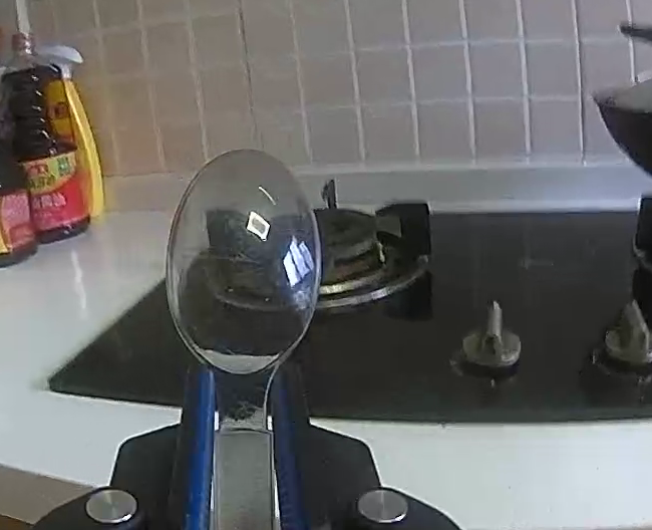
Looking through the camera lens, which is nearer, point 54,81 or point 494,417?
point 494,417

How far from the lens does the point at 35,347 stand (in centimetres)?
48.5

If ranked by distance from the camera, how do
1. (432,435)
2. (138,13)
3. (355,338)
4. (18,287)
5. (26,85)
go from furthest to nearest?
(138,13)
(26,85)
(18,287)
(355,338)
(432,435)

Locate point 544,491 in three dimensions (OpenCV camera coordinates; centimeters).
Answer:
(11.5, 11.6, 29.1)

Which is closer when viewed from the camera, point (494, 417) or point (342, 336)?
point (494, 417)

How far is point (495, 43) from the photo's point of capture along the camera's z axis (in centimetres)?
74.3

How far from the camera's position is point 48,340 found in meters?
0.502

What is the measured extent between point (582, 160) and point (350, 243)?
1.318 ft

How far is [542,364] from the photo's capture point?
0.399 meters

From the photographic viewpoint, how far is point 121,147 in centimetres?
89.8

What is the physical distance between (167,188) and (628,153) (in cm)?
64.3

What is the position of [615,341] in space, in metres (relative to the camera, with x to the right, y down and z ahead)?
(0.197, 0.052, 0.383)

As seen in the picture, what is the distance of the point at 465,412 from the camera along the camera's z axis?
0.361m

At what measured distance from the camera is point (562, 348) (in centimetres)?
41.4

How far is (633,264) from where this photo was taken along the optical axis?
1.769 feet

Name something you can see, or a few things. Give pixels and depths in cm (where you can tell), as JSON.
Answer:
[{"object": "white counter", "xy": [7, 380], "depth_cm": 43.4}, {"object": "metal spoon", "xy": [245, 260]}, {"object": "black gas hob", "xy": [529, 330]}]

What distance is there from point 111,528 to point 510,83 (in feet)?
2.572

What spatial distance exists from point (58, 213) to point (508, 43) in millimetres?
638
